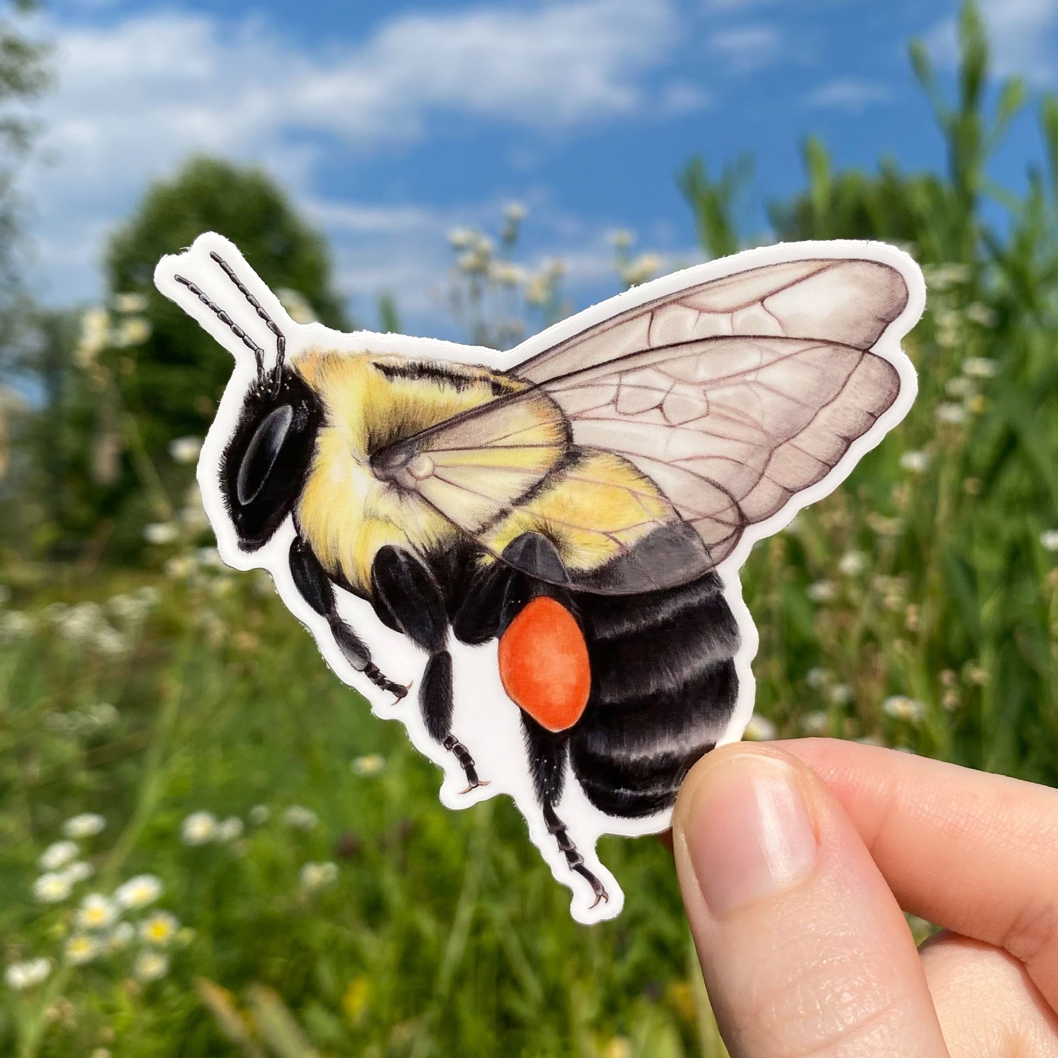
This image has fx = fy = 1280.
Q: width of the bumble bee sticker near (551,513) (cm)?
A: 6.8 centimeters
Q: The bumble bee sticker near (551,513) — depth (cm)?
A: 12.6 centimeters
